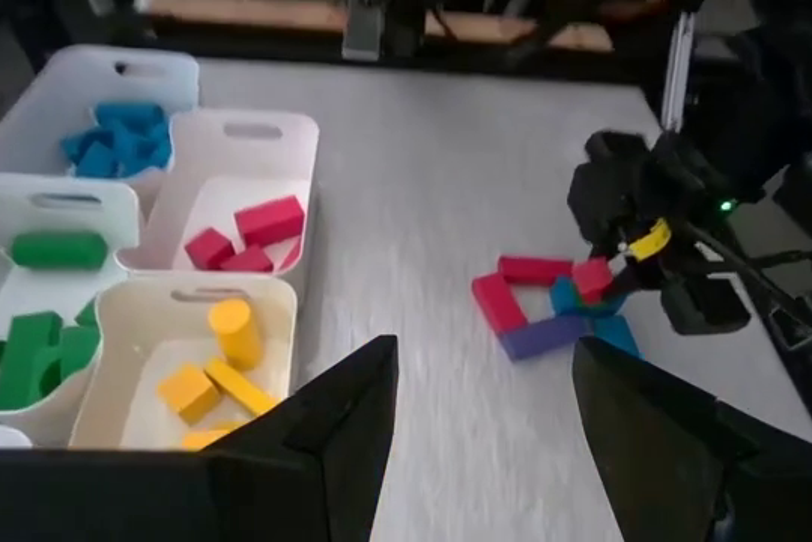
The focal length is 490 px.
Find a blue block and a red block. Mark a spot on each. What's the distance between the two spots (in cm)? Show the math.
Blue block: at (96, 166), depth ~ 48.4 cm
Red block: at (504, 315), depth ~ 44.3 cm
Difference in the image plane ~ 42.7 cm
Depth difference = 48.4 - 44.3 = 4.1 cm
Straight-line distance = sqrt(difference in the image plane**2 + depth difference**2) = sqrt(42.7**2 + 4.1**2) = 42.9 cm
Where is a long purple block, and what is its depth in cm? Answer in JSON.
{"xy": [551, 333], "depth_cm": 43.8}
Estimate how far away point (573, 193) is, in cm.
33.9
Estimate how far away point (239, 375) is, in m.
0.369
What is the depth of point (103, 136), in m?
0.503
